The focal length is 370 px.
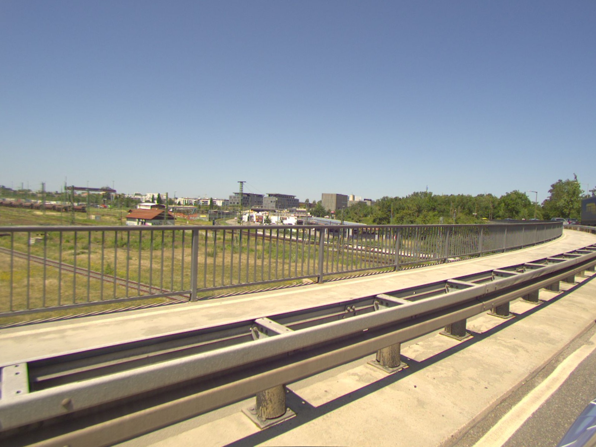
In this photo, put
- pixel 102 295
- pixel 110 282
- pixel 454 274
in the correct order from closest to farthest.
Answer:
pixel 454 274 < pixel 102 295 < pixel 110 282

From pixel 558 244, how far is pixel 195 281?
37683mm

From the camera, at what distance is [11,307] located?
105 feet

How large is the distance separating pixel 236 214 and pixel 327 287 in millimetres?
36874

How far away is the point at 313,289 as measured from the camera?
4328 centimetres

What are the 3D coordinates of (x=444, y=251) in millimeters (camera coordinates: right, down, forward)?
(3791, 684, 9472)

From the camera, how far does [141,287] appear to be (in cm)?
4311

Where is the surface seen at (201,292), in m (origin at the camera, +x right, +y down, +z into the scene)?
(-10.45, 7.18, 40.33)

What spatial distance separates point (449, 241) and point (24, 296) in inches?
1570

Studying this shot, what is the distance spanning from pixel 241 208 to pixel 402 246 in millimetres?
69974

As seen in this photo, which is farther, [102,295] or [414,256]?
[102,295]

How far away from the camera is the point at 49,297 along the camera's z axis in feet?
117

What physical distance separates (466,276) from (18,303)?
38.9 metres

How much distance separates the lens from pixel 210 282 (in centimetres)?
4432

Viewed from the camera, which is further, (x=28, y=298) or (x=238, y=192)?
(x=238, y=192)

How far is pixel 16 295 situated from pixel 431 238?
41.0 metres

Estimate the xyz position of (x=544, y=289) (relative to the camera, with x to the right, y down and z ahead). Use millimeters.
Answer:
(4523, 1160, 6722)

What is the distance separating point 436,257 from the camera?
919cm

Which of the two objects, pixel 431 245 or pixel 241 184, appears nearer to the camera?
pixel 431 245

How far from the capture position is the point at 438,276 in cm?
759

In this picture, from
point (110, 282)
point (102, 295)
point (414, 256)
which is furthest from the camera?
point (110, 282)

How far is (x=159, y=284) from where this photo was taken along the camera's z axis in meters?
43.8

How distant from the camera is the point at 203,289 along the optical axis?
41118mm
